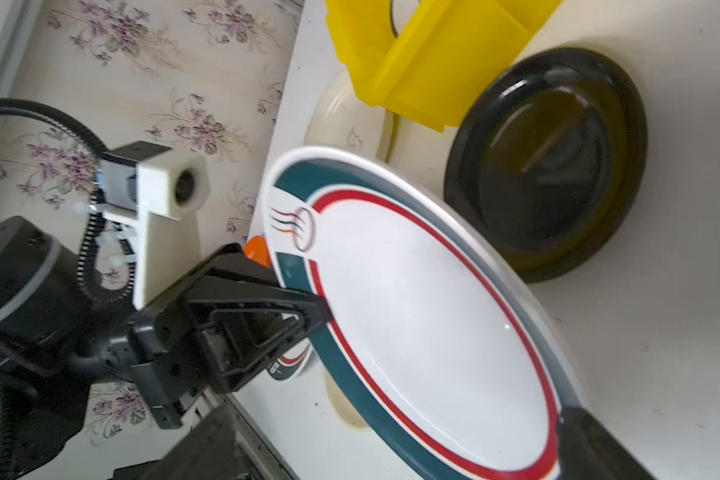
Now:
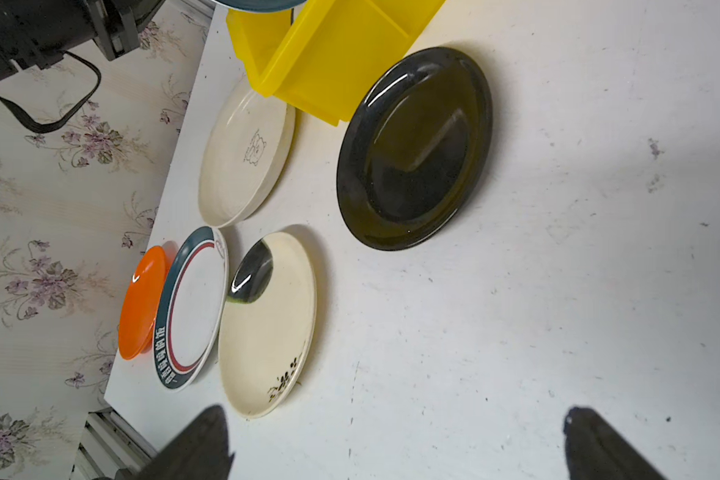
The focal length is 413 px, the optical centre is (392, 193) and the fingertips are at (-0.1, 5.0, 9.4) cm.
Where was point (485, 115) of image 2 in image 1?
[635, 131]
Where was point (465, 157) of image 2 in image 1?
[601, 179]
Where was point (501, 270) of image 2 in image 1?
[654, 322]
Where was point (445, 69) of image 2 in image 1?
[578, 75]
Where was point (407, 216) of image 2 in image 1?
[524, 238]
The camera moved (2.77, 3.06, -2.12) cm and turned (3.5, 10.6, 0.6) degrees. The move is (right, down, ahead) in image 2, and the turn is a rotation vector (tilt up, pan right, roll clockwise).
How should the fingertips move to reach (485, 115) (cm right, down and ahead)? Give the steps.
Same point in image 1: (635, 131)
Lens distortion: small
Without the rotation = (635, 131) rotated by (-3.5, -10.6, -0.6) degrees = (540, 159)
Shift in x = 540 - 485 = 55 px
Pixels from centre = 540 - 392 = 148 px
Depth = (focal length × move right - pixels from centre × move ahead) / shift = (413 × 2.77 - 148 × (-2.12)) / 55 = (1144.01 - (-313.76)) / 55 = 1457.77 / 55 = 26.5 cm
Right of the camera ≈ 6.0 cm
Down from the camera ≈ -4.7 cm
From the fingertips = (right, down, depth) - fingertips = (6.0, -4.7, 26.5) - (-0.1, 5.0, 9.4) = (6.1, -9.7, 17.1) cm
Would closing now pinch that exact spot? no
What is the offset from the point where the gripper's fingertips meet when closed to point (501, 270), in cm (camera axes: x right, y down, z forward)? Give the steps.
Same point in image 1: (654, 322)
Lens distortion: small
Without the rotation = (654, 322) rotated by (-3.5, -10.6, -0.6) degrees = (562, 335)
Shift in y = 335 - 270 = 65 px
Pixels from centre = 335 - 193 = 142 px
Depth = (focal length × move down - pixels from centre × move ahead) / shift = (413 × 3.06 - 142 × (-2.12)) / 65 = (1263.78 - (-301.04)) / 65 = 1564.82 / 65 = 24.1 cm
Right of the camera ≈ 6.3 cm
Down from the camera ≈ 4.2 cm
From the fingertips = (right, down, depth) - fingertips = (6.3, 4.2, 24.1) - (-0.1, 5.0, 9.4) = (6.4, -0.8, 14.7) cm
Would closing now pinch that exact spot? no
